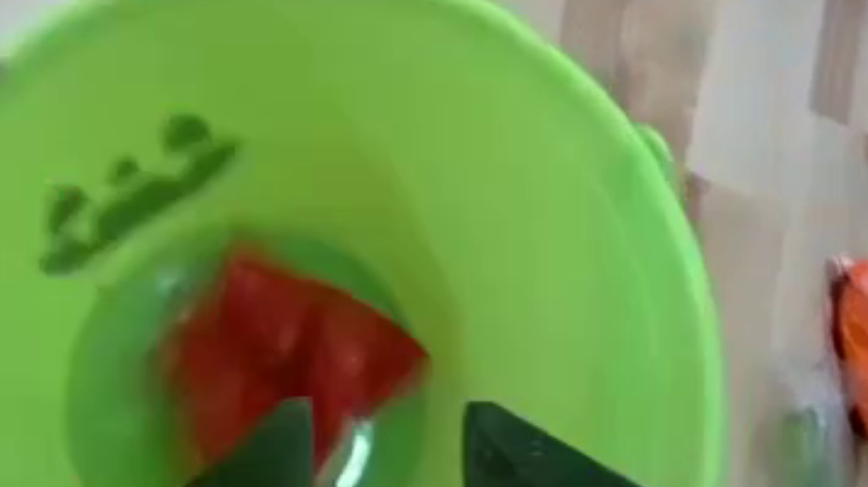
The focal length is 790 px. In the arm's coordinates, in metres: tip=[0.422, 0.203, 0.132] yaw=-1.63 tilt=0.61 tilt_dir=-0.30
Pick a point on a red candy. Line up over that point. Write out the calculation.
Red candy: at (275, 348)
Where the gripper would land: (286, 464)
Offset right in the picture ~ -0.006 m
Offset up in the picture ~ 0.030 m
Picture right, in the arm's axes = (cos(yaw), sin(yaw)) = (cos(-1.63), sin(-1.63)) = (-0.059, -0.998)
Picture up, in the arm's axes = (-sin(yaw), cos(yaw)) = (0.998, -0.059)
Move = offset right * picture right + offset up * picture up = -0.006 * (-0.059, -0.998) + 0.030 * (0.998, -0.059) = (0.030, 0.004) m
Target = tip + move = (0.422, 0.203) + (0.030, 0.004) = (0.452, 0.207) m
Distance to move = sqrt(0.030**2 + 0.004**2) = 0.030 m
Lined up already (within 0.02 m)? 0.030 >= 0.02, so no
